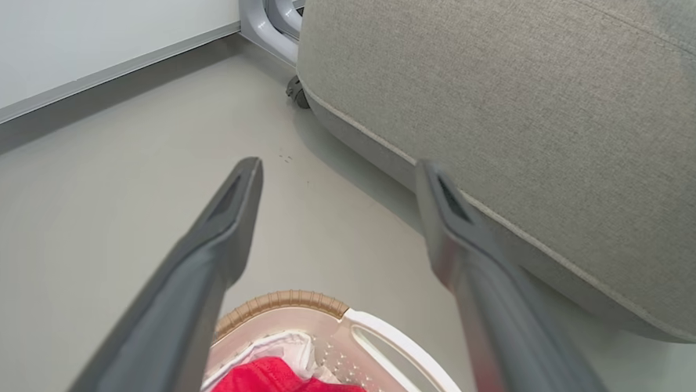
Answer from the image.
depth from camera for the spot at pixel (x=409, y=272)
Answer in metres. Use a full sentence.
The camera sees the spot at pixel (x=409, y=272) at a depth of 0.517 metres.

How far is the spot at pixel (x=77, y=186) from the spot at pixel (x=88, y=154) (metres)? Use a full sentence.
A straight line from the spot at pixel (x=77, y=186) to the spot at pixel (x=88, y=154) would be 0.064 metres long.

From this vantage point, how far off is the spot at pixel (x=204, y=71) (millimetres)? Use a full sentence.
The distance between the lens and the spot at pixel (x=204, y=71) is 707 millimetres.

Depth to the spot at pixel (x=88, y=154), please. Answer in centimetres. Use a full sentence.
The distance between the lens and the spot at pixel (x=88, y=154) is 54.2 centimetres.

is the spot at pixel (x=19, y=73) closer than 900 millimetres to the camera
yep

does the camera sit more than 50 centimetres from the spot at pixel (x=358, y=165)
yep

